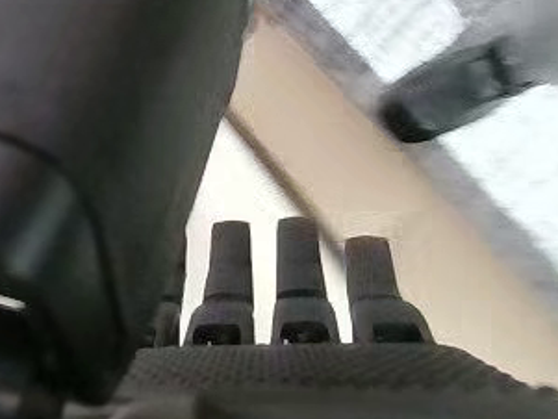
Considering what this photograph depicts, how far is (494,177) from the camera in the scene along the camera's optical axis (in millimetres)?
636

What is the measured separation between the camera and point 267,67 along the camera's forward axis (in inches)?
15.29

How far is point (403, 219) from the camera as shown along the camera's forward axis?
0.382m

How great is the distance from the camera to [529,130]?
62.4cm

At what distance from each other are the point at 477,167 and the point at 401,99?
0.360 feet

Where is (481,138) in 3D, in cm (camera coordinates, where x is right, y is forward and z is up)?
(21.4, 63.3, 7.7)

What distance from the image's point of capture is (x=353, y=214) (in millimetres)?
368

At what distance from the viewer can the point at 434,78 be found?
61.0cm

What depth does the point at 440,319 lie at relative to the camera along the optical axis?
1.199ft

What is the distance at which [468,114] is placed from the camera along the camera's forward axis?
1.972ft

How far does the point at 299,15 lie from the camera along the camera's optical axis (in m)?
0.674

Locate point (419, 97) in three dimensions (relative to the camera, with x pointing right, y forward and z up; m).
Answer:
(0.146, 0.612, 0.118)

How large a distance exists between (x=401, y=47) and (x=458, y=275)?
1.195 ft

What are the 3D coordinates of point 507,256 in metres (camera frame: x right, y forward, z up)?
(0.245, 0.647, -0.051)
